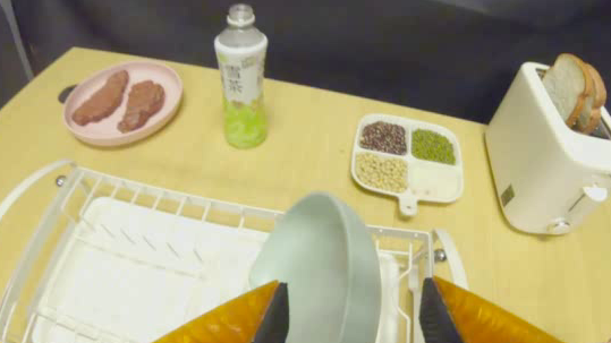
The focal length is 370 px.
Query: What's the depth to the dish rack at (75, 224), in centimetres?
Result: I'd say 37.4 centimetres.
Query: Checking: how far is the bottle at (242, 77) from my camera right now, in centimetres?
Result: Maybe 41.9 centimetres.
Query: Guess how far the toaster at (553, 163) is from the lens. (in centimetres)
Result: Approximately 33.4 centimetres.
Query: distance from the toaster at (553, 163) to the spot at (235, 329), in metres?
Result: That's roughly 0.377 metres.
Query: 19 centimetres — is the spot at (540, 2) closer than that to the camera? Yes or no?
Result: no
